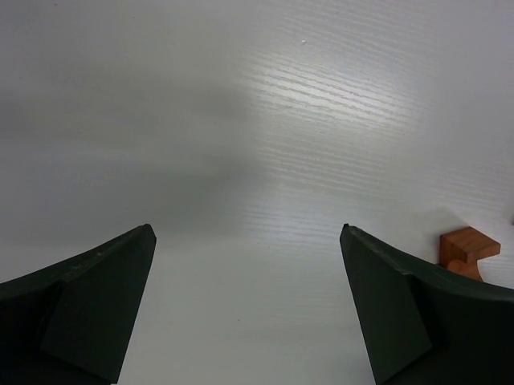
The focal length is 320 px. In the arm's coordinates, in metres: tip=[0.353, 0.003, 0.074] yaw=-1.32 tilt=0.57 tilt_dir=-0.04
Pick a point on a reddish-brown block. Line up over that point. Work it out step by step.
Reddish-brown block: at (467, 245)
Where the gripper would land: (231, 189)
Gap right in the picture ≈ 0.181 m
Gap up in the picture ≈ -0.054 m
Picture right, in the arm's axes = (cos(yaw), sin(yaw)) = (cos(-1.32), sin(-1.32)) = (0.248, -0.969)
Picture up, in the arm's axes = (-sin(yaw), cos(yaw)) = (0.969, 0.248)
Move = gap right × picture right + gap up × picture up = 0.181 × (0.248, -0.969) + (-0.054) × (0.969, 0.248) = (-0.007, -0.189) m
Target = tip + move = (0.353, 0.003) + (-0.007, -0.189) = (0.346, -0.186) m
Distance to move = √((-0.007)² + (-0.189)²) = 0.189 m
Lined up already (within 0.02 m)? 0.189 ≥ 0.02, so no
